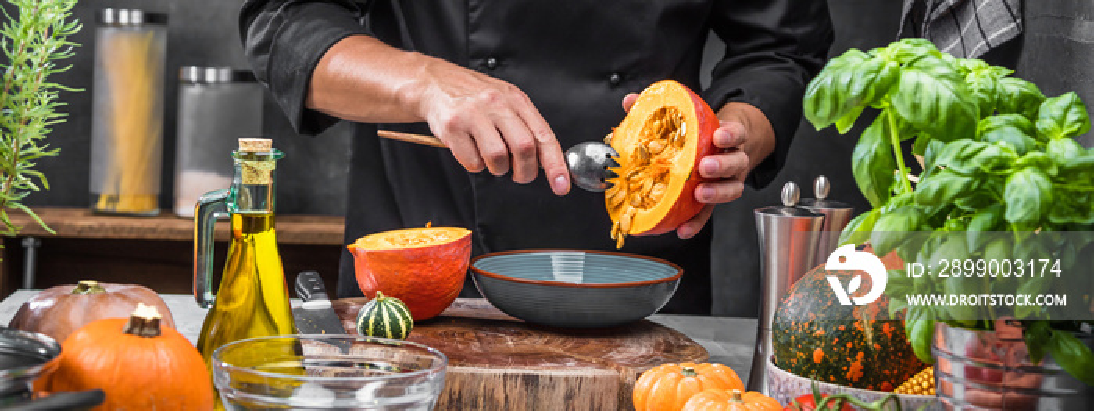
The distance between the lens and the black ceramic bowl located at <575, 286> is 4.4 feet.
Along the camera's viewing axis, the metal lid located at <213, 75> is 7.4 feet out.
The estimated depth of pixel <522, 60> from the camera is 5.6 feet.
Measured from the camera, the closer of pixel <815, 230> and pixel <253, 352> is pixel <253, 352>.
